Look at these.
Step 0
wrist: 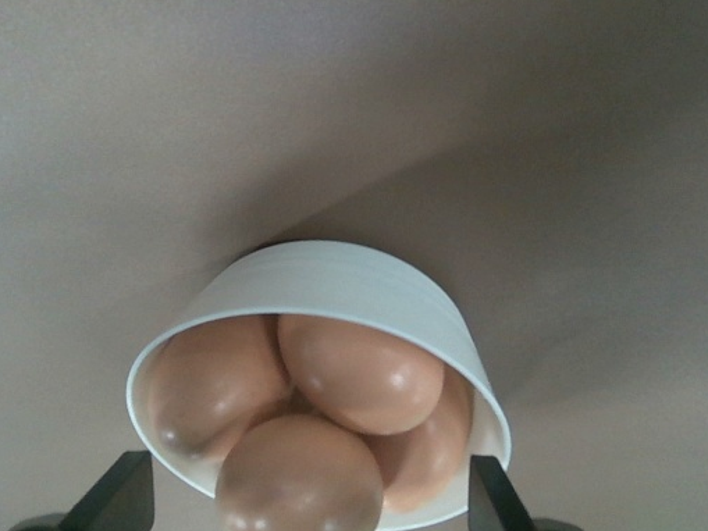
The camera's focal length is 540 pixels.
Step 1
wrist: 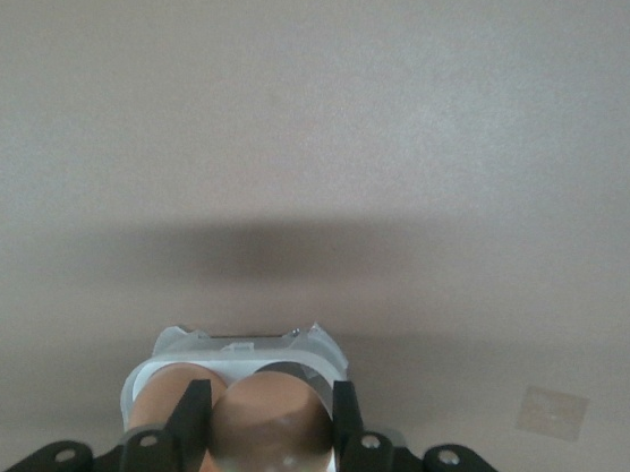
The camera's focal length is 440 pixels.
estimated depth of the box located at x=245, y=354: 18.8 centimeters.
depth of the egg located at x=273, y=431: 13.0 centimeters.
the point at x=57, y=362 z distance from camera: 23.0 centimeters.
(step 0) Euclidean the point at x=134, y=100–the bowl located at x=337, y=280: 7.6 centimeters.
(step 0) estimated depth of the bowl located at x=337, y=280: 14.3 centimeters.
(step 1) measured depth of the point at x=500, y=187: 20.3 centimeters.
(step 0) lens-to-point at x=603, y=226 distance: 15.8 centimeters.
